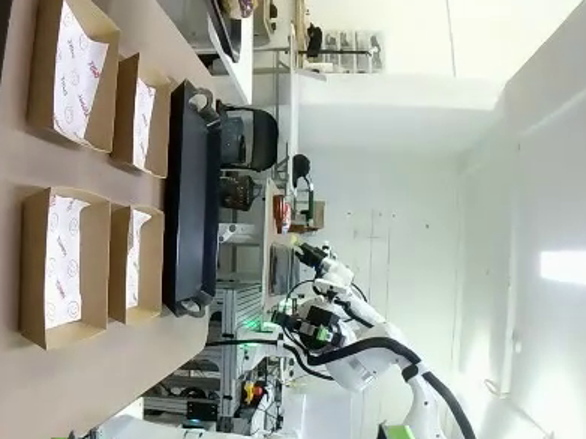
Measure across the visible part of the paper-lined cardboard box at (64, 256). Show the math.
True span ≈ 15.6 cm
Endpoints: (62, 345), (67, 188)
Span in pixels = √((67 − 62)² + (345 − 188)²) = 157 px
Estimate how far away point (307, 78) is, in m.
4.36
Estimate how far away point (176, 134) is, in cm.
85.6
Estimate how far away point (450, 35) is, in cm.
409.7
